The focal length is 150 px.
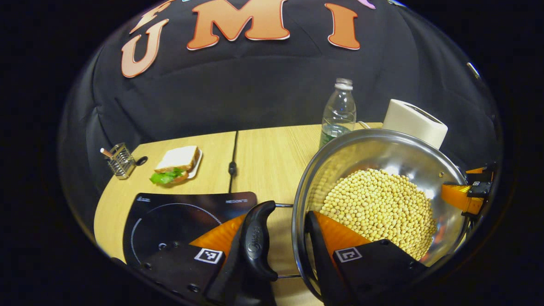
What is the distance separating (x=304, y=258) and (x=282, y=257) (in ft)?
0.430

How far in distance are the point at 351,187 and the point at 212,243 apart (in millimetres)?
175

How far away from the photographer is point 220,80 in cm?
40.6

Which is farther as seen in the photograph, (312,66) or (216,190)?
(312,66)

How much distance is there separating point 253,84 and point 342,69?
1.019 feet

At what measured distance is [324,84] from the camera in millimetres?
428

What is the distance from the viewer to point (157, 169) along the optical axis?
0.296 meters

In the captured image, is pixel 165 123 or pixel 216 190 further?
pixel 165 123

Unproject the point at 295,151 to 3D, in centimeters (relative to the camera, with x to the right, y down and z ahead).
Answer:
(6.3, -0.6, 40.0)

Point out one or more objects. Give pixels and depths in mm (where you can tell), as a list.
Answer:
- black induction cooktop (176,217): 184 mm
- water bottle (339,114)
- small wire holder (120,159)
- black cable (231,166)
- sandwich (177,164): 310 mm
- steel pot (373,150): 172 mm

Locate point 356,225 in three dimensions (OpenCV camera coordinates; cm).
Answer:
(9.8, 9.9, 13.3)

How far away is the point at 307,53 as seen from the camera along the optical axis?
35.6 cm

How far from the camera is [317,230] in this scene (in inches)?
3.70

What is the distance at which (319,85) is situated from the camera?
431 millimetres

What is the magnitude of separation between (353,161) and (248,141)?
1.122 feet

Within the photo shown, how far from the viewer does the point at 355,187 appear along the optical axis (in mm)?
171

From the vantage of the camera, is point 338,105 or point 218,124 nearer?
point 338,105

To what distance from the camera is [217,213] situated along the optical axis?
197 millimetres
